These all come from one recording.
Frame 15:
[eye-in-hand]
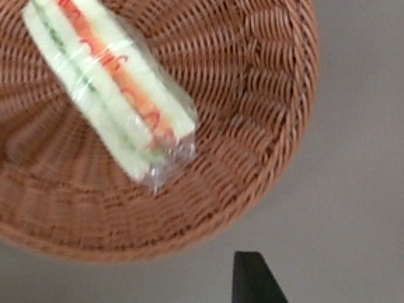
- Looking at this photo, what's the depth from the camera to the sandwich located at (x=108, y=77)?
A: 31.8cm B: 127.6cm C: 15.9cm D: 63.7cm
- A
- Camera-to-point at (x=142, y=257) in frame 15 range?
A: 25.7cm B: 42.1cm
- B
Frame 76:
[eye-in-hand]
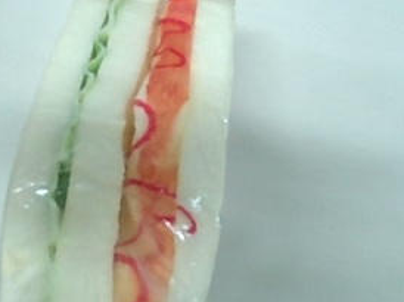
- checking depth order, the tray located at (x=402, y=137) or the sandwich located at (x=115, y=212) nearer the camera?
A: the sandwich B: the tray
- A
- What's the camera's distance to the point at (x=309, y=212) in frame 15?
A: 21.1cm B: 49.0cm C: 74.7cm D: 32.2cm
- B
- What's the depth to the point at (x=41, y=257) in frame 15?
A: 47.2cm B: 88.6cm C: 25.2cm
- A
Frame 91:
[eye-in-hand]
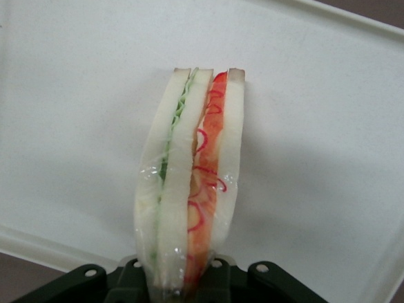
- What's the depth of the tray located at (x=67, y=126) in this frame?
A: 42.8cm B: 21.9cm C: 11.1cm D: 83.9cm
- B
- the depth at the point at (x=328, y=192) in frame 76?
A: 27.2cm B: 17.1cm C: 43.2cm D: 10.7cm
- A
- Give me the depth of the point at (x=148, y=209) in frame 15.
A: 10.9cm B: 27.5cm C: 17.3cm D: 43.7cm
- D
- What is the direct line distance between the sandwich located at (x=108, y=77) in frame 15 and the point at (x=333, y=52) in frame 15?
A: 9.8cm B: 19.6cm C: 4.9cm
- B
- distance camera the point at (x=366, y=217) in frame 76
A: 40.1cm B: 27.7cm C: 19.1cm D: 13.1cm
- B
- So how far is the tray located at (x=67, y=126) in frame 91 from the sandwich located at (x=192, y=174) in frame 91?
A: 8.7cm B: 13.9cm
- B
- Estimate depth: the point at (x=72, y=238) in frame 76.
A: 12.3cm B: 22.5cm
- A
